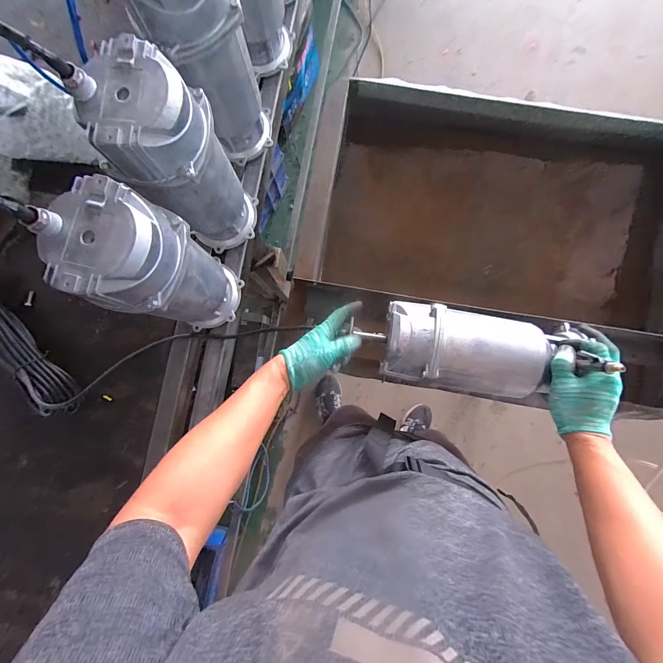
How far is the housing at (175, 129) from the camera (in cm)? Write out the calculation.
Endpoints: (84, 66), (254, 235)
Physical size: about 35.3 cm
Apparent size = sqrt((254 - 84)^2 + (235 - 66)^2) = 240 px
Focal length: about 320 px
Depth = focal length * physical size / apparent size = 320 * 35.3 / 240 = 47.1 cm
